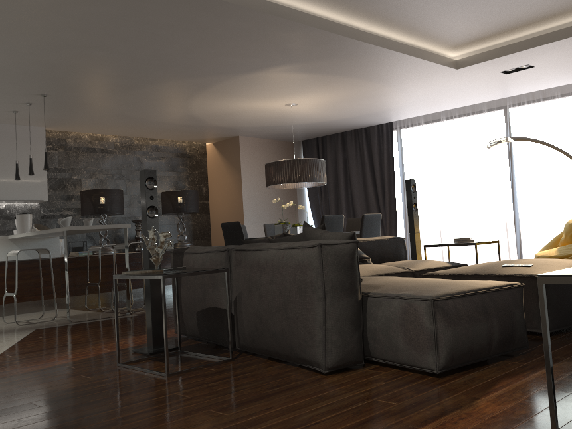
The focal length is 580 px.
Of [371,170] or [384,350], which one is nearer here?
[384,350]

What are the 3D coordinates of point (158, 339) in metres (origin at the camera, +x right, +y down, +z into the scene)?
(-0.88, 0.87, 4.16)

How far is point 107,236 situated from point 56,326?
10.7ft

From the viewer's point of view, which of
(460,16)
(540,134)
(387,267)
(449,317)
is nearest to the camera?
(449,317)

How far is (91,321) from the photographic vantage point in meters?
6.27

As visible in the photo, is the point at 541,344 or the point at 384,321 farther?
the point at 541,344

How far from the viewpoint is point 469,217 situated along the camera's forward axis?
8.88m

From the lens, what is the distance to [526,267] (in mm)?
3808

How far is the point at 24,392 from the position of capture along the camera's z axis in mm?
3213

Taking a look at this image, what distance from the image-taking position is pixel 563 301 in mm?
3566

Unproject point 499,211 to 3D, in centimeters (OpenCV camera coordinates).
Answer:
(320, -4, 857)

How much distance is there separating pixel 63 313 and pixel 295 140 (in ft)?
16.4

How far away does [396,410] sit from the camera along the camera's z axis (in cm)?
232

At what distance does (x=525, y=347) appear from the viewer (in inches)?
123

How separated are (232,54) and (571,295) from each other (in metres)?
3.66

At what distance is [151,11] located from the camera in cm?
447

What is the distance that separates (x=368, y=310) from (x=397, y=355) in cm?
30

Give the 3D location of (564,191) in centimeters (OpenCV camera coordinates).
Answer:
(387, -32, 787)

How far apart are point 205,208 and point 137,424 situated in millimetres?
8072

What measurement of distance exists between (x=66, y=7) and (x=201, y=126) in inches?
180

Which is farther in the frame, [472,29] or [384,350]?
[472,29]

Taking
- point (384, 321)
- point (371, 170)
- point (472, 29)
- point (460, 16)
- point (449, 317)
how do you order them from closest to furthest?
point (449, 317), point (384, 321), point (460, 16), point (472, 29), point (371, 170)

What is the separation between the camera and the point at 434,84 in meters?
7.04
